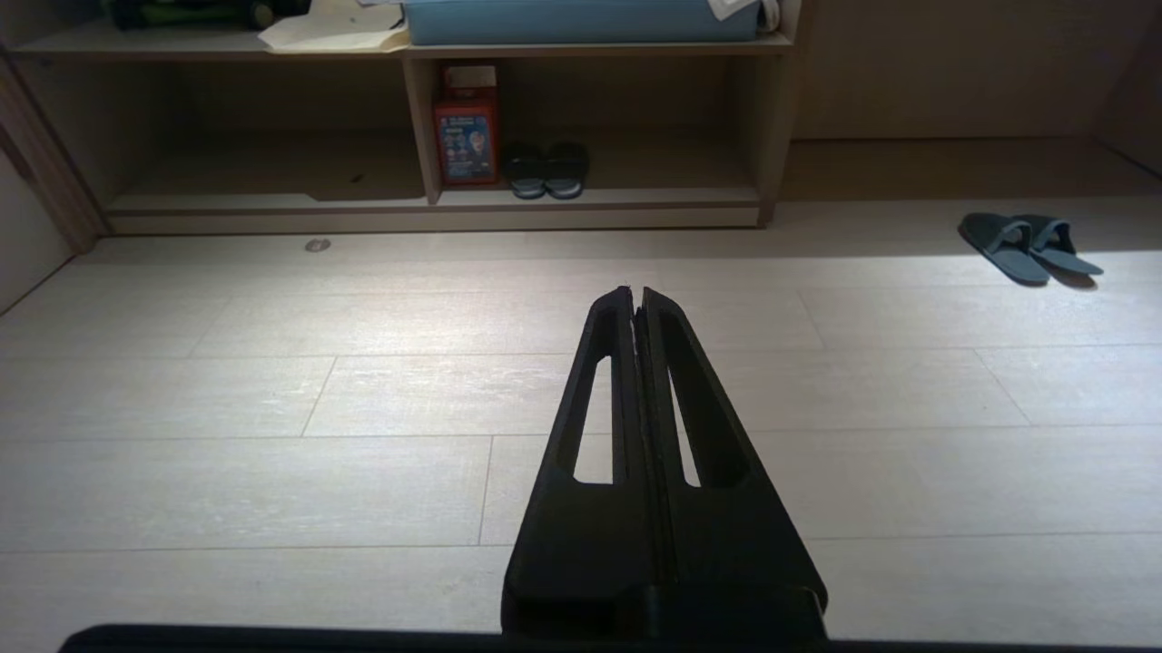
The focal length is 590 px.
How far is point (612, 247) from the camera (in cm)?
139.3
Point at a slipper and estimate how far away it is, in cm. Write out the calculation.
Position in the image: (999, 234)
Opposite edges: (975, 213), (1049, 277)
Apparent span = √((1049 - 975)² + (277 - 213)²) = 98 px
Actual span ≈ 22.4 cm
Depth = focal length · actual span / apparent span = 590 · 22.4 / 98 = 134.9 cm
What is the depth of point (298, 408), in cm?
101.5
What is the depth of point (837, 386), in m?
1.049
